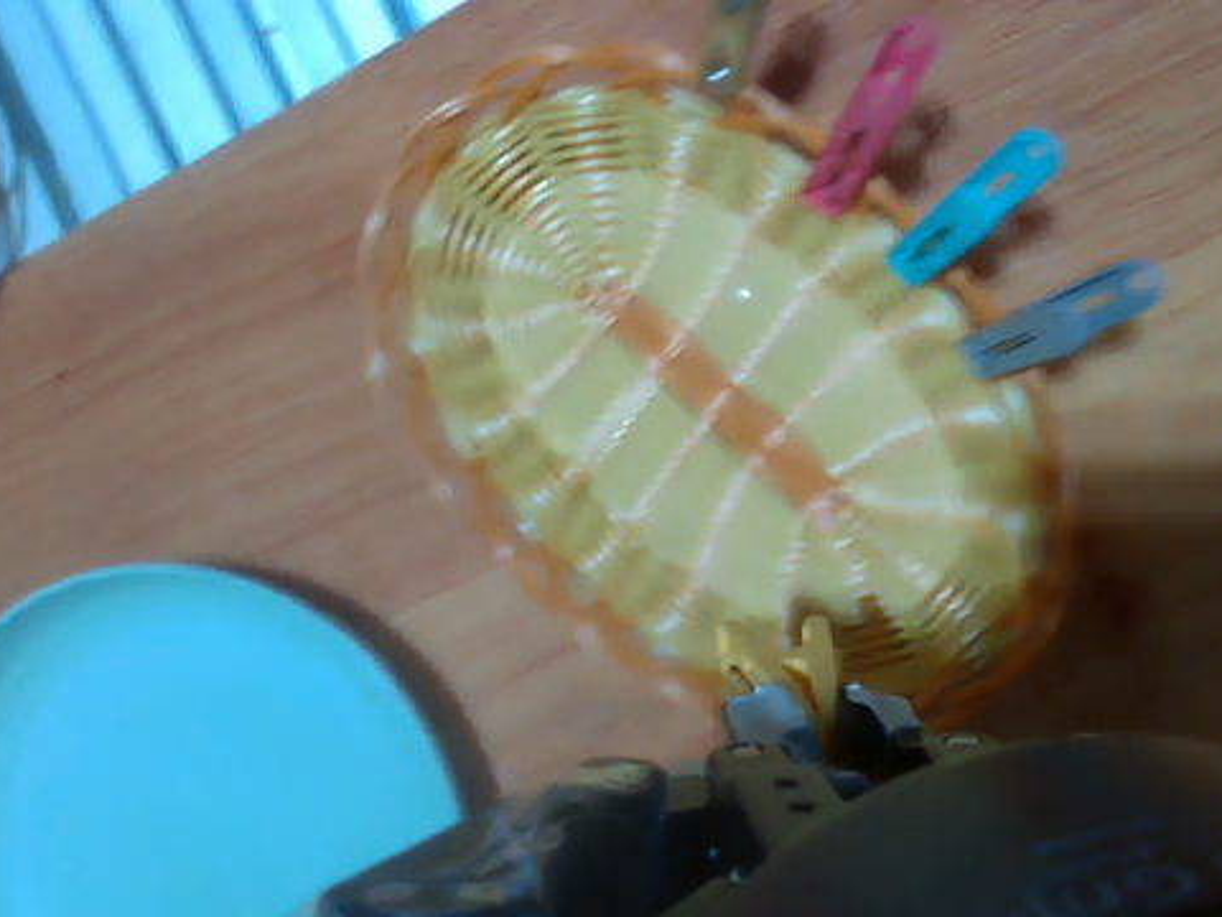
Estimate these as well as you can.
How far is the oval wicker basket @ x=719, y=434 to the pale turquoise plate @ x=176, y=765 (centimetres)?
21.7 centimetres
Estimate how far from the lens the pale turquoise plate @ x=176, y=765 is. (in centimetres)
39.3 centimetres
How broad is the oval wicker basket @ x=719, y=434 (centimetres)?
14.6 centimetres
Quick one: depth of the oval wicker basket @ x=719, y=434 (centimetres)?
34.3 centimetres
